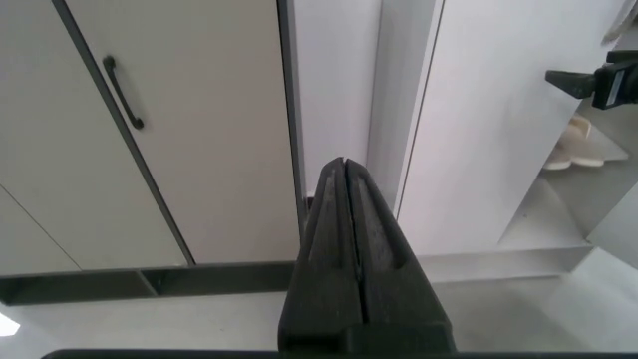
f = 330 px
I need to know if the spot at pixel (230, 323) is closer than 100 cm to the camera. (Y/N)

Y

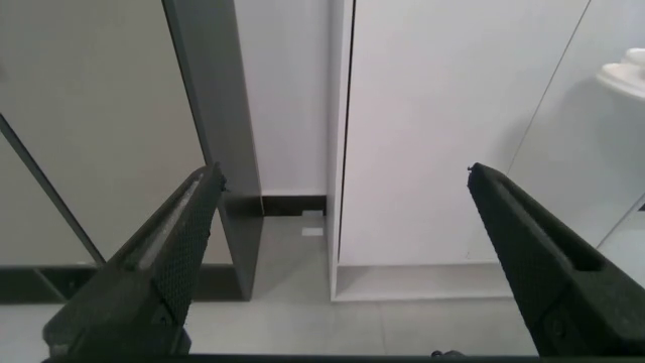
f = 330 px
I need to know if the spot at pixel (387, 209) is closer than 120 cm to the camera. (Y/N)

Y

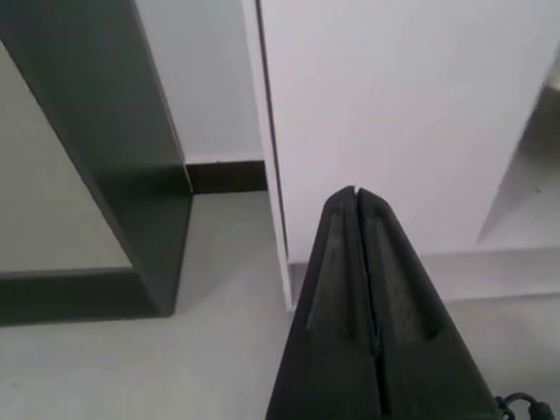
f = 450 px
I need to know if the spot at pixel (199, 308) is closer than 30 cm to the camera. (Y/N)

N

